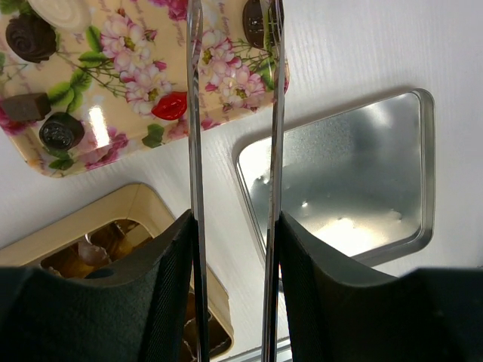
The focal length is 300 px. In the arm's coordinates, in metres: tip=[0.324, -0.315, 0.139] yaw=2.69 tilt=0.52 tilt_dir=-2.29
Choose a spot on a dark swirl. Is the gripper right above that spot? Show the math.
Dark swirl: pixel (31, 37)
Spot straight below the gripper: (215, 153)
Gap right in the picture ≈ -0.117 m
Gap up in the picture ≈ 0.089 m
Picture right, in the arm's axes = (cos(yaw), sin(yaw)) = (cos(2.69), sin(2.69)) = (-0.900, 0.436)
Picture up, in the arm's axes = (-sin(yaw), cos(yaw)) = (-0.436, -0.900)
Move = gap right · picture right + gap up · picture up = -0.117 · (-0.900, 0.436) + 0.089 · (-0.436, -0.900) = (0.066, -0.131) m
Goal = tip + move = (0.324, -0.315) + (0.066, -0.131) = (0.390, -0.446) m
Length of the move = √(0.066² + (-0.131)²) = 0.147 m
Lined up (within 0.02 m)? 0.147 ≥ 0.02, so no
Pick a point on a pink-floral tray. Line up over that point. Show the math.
Pink-floral tray: pixel (109, 72)
Spot straight below the gripper: (215, 153)
Gap right in the picture ≈ -0.077 m
Gap up in the picture ≈ 0.067 m
Picture right, in the arm's axes = (cos(yaw), sin(yaw)) = (cos(2.69), sin(2.69)) = (-0.900, 0.436)
Picture up, in the arm's axes = (-sin(yaw), cos(yaw)) = (-0.436, -0.900)
Move = gap right · picture right + gap up · picture up = -0.077 · (-0.900, 0.436) + 0.067 · (-0.436, -0.900) = (0.040, -0.094) m
Goal = tip + move = (0.324, -0.315) + (0.040, -0.094) = (0.364, -0.409) m
Length of the move = √(0.040² + (-0.094)²) = 0.102 m
Already lined up (within 0.02 m)? 0.102 ≥ 0.02, so no
